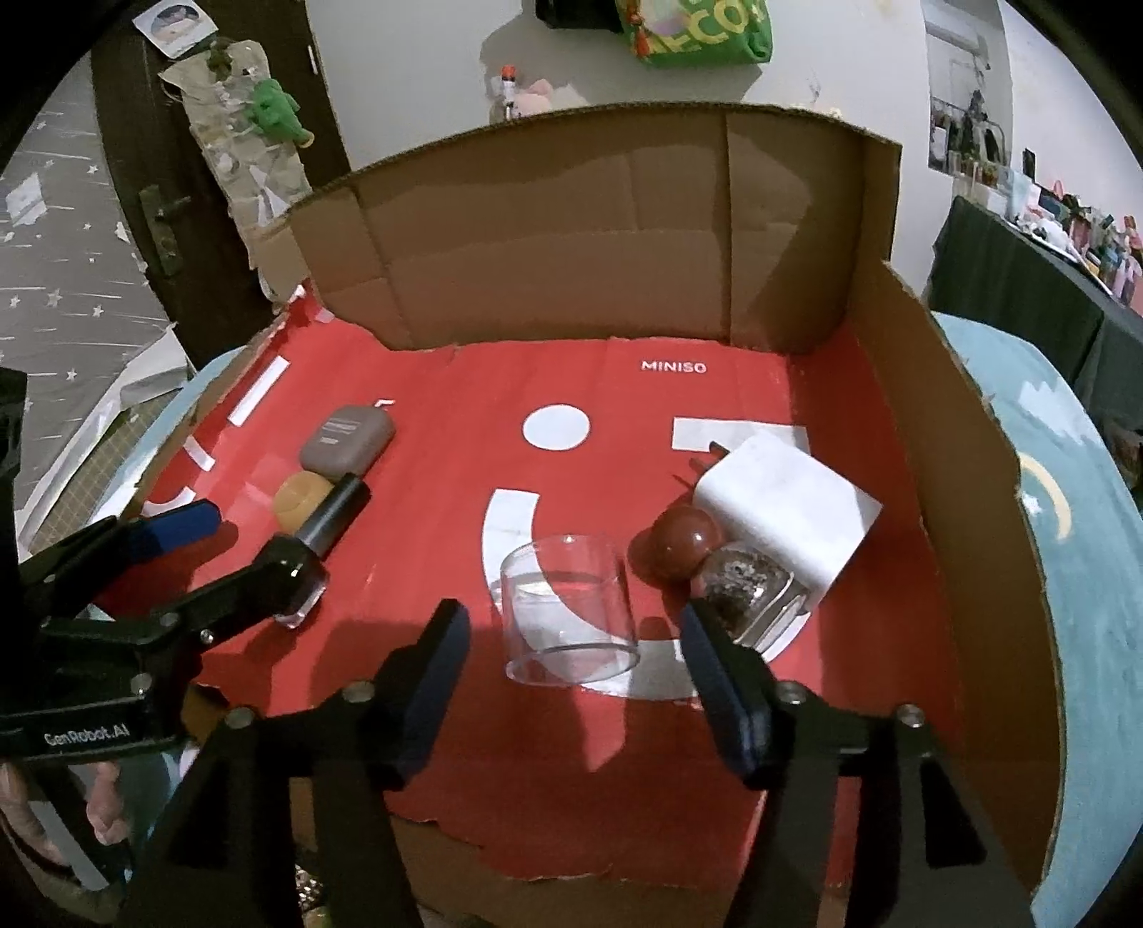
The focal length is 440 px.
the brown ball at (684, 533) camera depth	14 cm
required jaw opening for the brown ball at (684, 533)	3 cm
